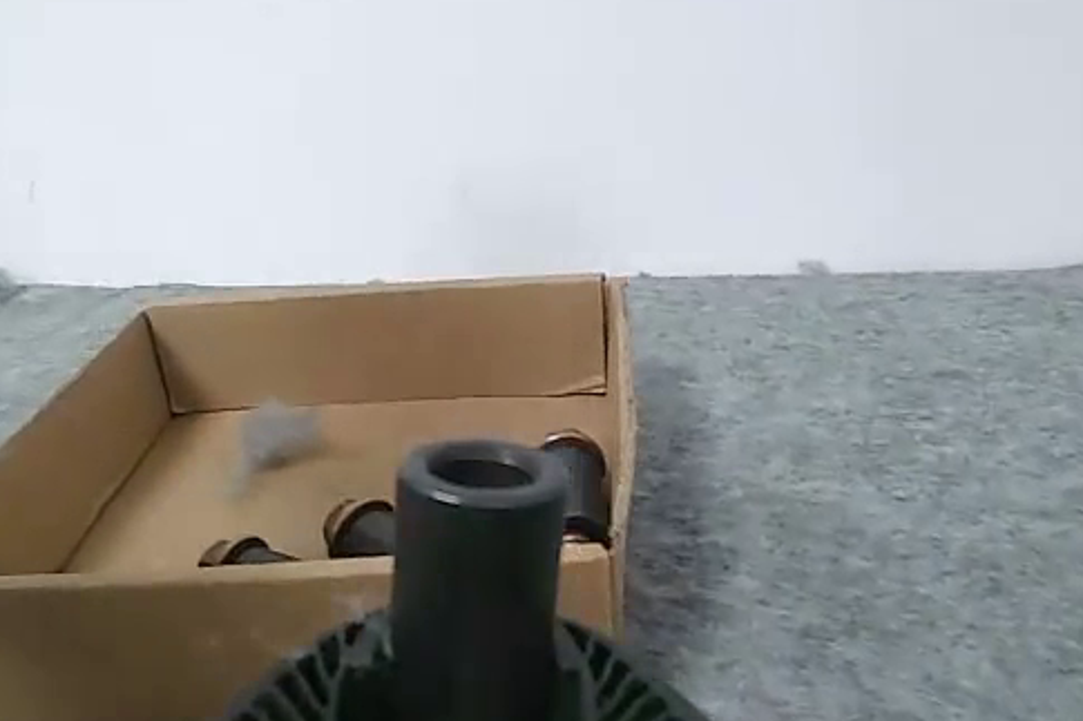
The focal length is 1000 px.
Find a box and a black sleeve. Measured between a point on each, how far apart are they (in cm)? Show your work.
Box: pixel (240, 632), depth: about 20.4 cm
Black sleeve: pixel (476, 610), depth: about 10.4 cm
Difference across the image: about 5.8 cm
Depth difference = 20.4 - 10.4 = 10.0 cm
Distance = sqrt(difference across the image^2 + depth difference^2) = sqrt(5.8^2 + 10.0^2) = 11.6 cm
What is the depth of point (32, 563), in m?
0.269
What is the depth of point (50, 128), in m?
0.478
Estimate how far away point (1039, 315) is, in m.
0.353
